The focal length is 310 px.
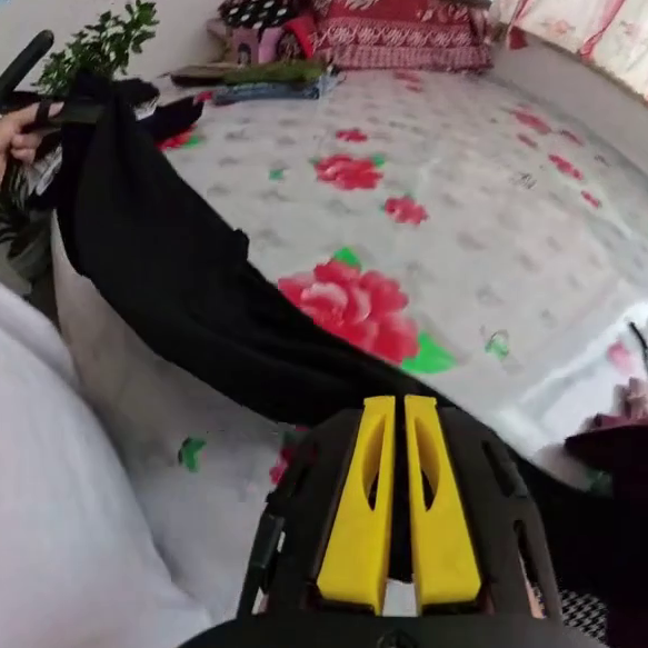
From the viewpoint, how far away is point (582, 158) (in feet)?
3.08

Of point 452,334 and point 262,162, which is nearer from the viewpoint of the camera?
point 452,334

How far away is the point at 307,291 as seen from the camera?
0.47 meters

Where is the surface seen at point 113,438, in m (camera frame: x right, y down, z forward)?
(-0.282, 0.128, 0.350)

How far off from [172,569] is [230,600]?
0.08 m

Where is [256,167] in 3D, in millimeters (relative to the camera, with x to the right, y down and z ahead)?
(-158, -353, 677)

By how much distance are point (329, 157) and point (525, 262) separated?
19.10 inches

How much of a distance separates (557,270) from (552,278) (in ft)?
0.11

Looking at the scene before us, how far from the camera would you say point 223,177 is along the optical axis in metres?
0.66

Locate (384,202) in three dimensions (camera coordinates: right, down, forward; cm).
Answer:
(10.9, -24.1, 60.2)

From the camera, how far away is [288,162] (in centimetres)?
68.5

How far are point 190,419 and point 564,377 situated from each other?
548 mm

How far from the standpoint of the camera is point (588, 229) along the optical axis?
0.64 meters

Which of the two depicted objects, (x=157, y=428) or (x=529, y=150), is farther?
(x=529, y=150)

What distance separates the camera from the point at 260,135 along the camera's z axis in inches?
30.53

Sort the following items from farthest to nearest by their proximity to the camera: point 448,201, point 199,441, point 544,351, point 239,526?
point 448,201, point 544,351, point 199,441, point 239,526

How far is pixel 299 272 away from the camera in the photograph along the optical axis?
49.2 centimetres

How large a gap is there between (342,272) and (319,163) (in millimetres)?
343

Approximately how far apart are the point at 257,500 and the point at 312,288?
0.30 meters

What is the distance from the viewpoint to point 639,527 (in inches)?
7.01

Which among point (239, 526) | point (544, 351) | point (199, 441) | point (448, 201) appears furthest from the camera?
point (448, 201)

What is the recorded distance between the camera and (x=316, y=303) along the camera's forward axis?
0.46 metres

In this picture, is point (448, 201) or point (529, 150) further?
point (529, 150)
